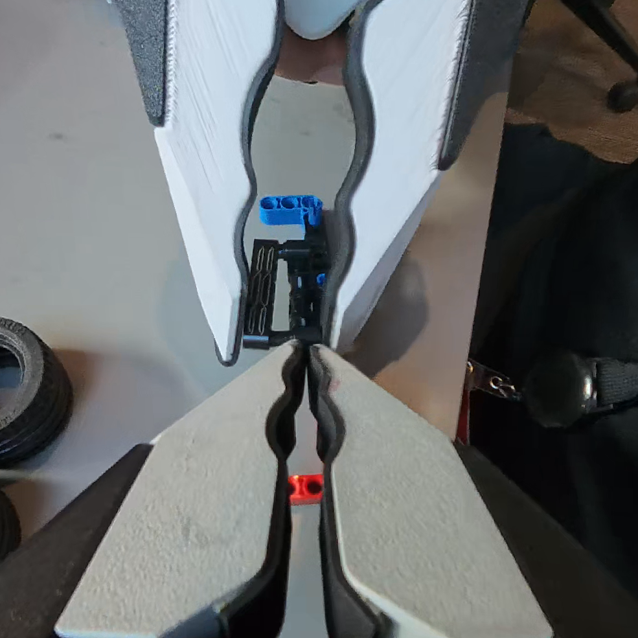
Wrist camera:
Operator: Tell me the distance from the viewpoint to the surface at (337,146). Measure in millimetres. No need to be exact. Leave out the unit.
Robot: 243
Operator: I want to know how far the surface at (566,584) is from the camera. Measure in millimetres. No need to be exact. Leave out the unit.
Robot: 67
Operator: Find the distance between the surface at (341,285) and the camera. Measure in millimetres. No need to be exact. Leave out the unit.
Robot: 146
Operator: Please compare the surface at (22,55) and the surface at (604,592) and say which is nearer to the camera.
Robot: surface at (604,592)
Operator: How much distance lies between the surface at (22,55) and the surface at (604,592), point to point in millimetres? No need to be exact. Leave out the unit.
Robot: 303
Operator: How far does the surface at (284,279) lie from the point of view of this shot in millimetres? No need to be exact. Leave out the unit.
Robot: 202
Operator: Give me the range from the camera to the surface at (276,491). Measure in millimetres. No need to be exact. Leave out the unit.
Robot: 85
